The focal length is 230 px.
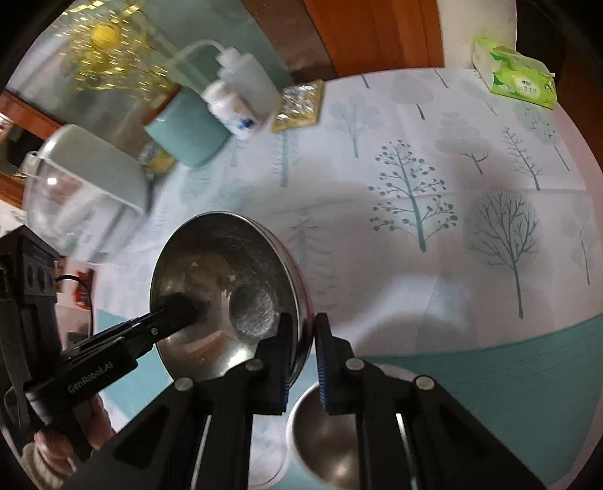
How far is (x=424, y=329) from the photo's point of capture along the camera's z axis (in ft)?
0.553

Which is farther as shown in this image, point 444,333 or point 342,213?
point 342,213

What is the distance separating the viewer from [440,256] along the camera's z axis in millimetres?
178

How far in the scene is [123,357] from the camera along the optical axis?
9.0 centimetres

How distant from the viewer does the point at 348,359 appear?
81 millimetres

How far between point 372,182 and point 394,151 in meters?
0.049

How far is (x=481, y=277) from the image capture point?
157mm

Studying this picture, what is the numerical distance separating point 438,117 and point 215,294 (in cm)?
31.2

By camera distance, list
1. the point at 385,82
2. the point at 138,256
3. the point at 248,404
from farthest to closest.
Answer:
1. the point at 138,256
2. the point at 385,82
3. the point at 248,404

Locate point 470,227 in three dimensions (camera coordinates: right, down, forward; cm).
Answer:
(15.6, -3.0, 17.1)

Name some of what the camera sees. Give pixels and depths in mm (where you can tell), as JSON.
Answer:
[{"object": "smaller steel bowl", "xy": [324, 441], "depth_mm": 136}, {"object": "white appliance", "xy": [83, 189]}, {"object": "green tissue pack", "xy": [516, 75]}, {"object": "squeeze bottle", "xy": [245, 79], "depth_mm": 251}]

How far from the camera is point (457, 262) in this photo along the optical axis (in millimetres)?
170

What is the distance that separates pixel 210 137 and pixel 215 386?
0.363 meters

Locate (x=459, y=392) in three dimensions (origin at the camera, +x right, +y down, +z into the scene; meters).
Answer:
(0.135, 0.114, 0.139)

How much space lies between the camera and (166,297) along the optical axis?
0.156 meters

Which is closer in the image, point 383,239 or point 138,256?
point 383,239

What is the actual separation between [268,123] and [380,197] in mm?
223

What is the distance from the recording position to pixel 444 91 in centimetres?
21.1
